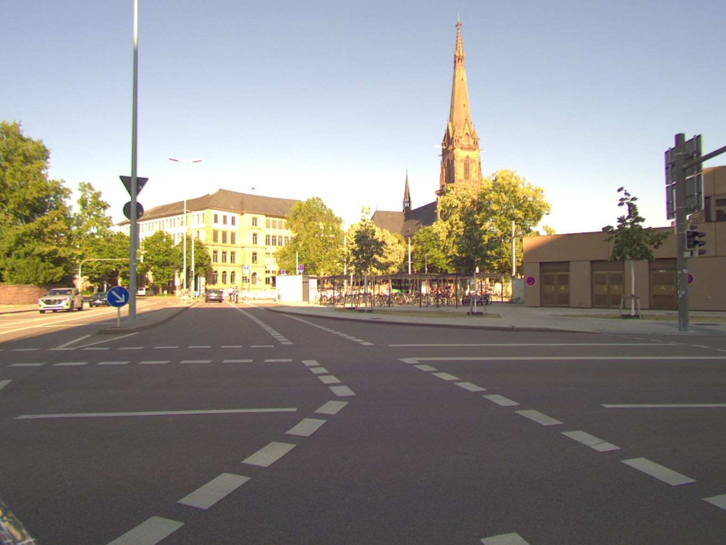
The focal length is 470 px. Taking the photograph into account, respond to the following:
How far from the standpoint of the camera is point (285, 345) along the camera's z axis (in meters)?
11.0

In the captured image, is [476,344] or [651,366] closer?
[651,366]

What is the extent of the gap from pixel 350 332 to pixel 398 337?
6.66 ft

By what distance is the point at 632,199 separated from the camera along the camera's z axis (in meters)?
20.7

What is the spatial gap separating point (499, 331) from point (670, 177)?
26.6 feet

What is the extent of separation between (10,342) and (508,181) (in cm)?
7270

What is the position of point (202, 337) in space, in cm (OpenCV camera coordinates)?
(-437, 172, 1261)

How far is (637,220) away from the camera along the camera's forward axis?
20737 millimetres

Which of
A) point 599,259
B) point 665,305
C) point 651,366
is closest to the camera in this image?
point 651,366

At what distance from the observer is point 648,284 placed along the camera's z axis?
2654 centimetres

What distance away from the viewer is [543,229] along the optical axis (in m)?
75.2

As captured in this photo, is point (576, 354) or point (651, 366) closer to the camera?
point (651, 366)

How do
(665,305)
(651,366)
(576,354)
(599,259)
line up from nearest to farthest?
(651,366) < (576,354) < (665,305) < (599,259)

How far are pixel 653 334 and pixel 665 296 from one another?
1435 cm

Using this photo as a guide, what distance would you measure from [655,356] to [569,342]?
8.42 ft

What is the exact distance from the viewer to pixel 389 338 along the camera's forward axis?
12613mm

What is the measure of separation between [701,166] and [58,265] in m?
63.5

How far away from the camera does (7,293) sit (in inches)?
1961

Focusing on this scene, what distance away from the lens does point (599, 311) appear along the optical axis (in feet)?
89.3

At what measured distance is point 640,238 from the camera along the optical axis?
2006cm

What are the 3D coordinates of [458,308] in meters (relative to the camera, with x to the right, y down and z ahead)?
(7.48, 2.77, 36.66)

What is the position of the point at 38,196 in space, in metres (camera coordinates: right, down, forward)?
(-40.63, -9.21, 57.70)
